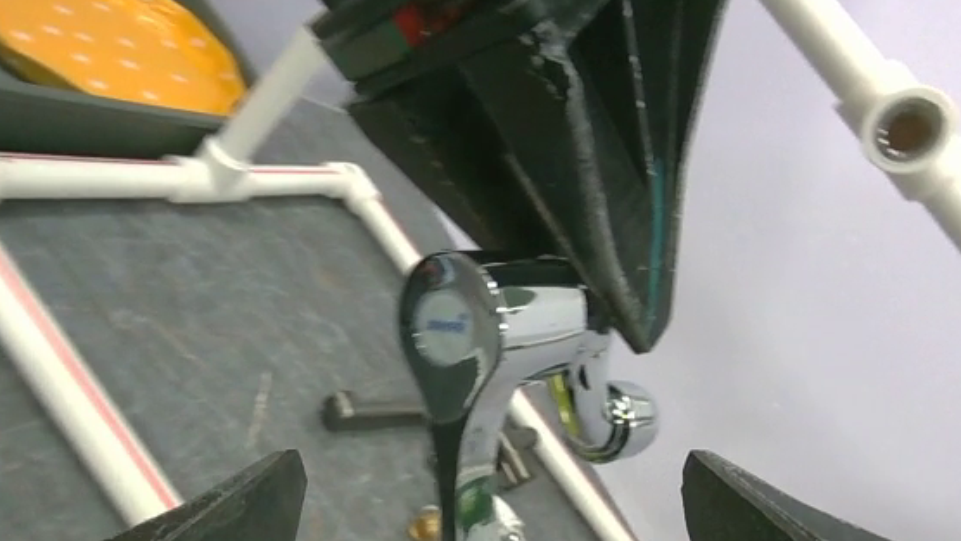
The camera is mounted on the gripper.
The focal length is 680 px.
Would the shiny silver faucet located at <490, 324> be too far away for the gripper fingertips to reach if they can move at most 2 centimeters in a straight line? Yes or no? yes
In the photo, does the white pipe located at <9, 306> sit to the right or to the left of the fingertips? left
The white pipe located at <9, 306> stays put while the shiny silver faucet located at <490, 324> is moved to it. Is that move closer to the camera or farther from the camera? farther
